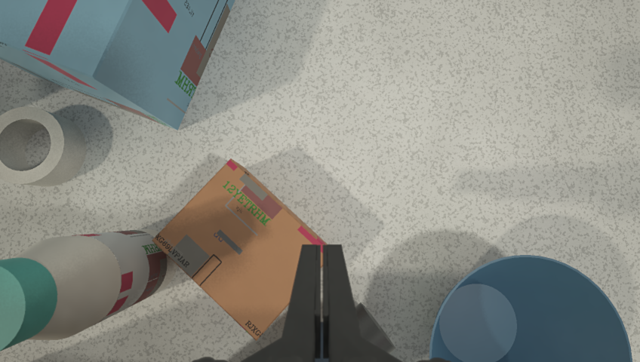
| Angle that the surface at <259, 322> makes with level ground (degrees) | 0 |
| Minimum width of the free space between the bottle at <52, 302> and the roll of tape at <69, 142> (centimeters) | 5.3 |
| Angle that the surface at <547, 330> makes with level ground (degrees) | 64 |
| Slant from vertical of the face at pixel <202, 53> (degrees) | 0 |
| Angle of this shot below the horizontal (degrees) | 84 |
